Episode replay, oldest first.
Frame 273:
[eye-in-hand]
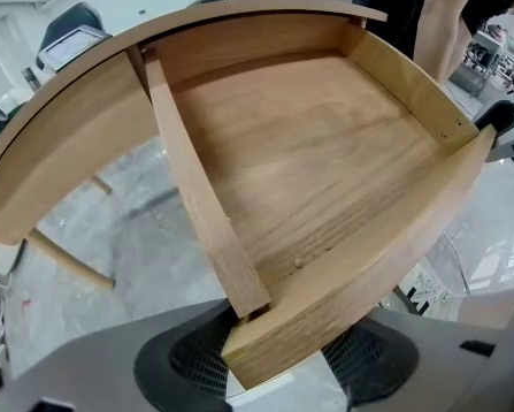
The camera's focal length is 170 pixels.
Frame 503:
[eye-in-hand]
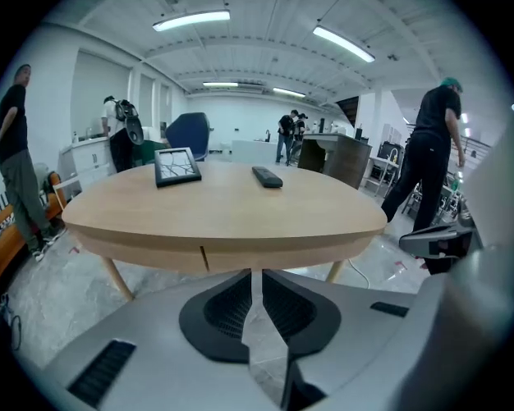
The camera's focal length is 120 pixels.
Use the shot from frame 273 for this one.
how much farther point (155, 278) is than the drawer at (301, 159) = 26.6 cm
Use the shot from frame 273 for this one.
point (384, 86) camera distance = 21.2 cm
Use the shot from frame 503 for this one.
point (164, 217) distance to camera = 15.5 cm
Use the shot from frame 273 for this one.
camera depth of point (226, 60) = 21.5 cm
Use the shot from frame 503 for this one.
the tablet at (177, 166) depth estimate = 29.0 cm
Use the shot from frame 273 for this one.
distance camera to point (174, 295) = 40.7 cm
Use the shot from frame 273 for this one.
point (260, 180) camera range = 15.9 cm
